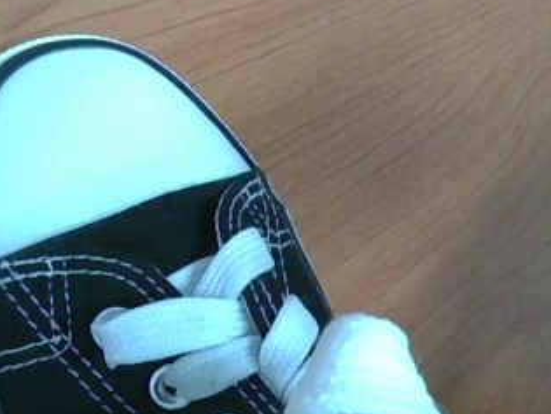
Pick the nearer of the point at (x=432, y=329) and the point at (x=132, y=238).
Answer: Between the point at (x=432, y=329) and the point at (x=132, y=238), the one more in the foreground is the point at (x=132, y=238).
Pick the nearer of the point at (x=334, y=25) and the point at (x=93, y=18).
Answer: Between the point at (x=334, y=25) and the point at (x=93, y=18), the one more in the foreground is the point at (x=93, y=18).
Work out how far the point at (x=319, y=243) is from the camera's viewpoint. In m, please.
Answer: Measured from the camera, the point at (x=319, y=243) is 0.220 meters away.
